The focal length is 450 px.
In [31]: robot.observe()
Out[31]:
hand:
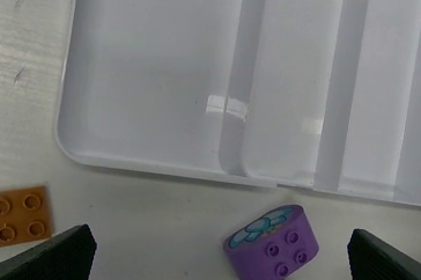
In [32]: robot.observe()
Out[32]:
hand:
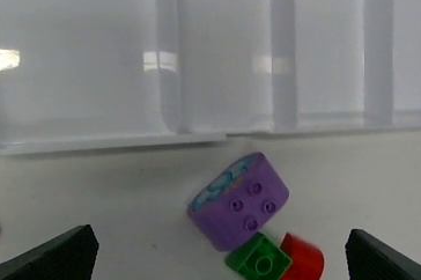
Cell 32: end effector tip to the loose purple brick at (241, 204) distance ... 0.125 m
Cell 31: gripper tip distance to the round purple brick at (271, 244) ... 0.145 m
